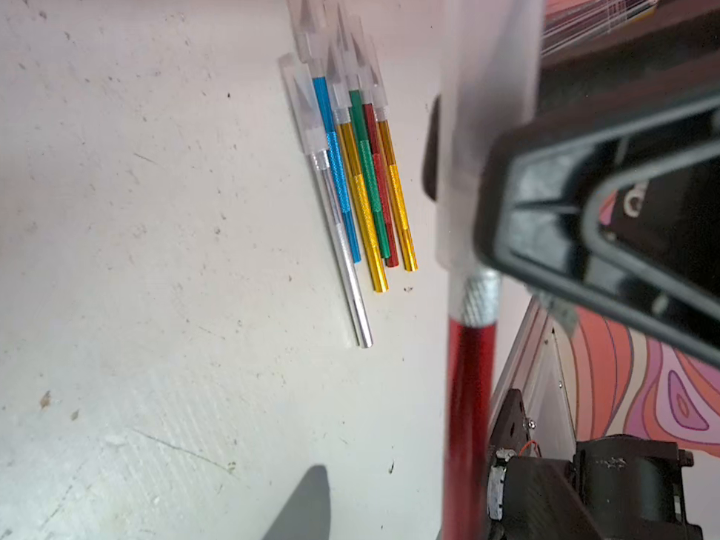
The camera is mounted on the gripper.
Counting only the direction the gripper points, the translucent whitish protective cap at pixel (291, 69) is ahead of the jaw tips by 18.2 cm.
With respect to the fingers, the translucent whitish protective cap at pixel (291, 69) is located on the left.
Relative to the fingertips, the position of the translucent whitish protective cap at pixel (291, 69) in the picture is higher.
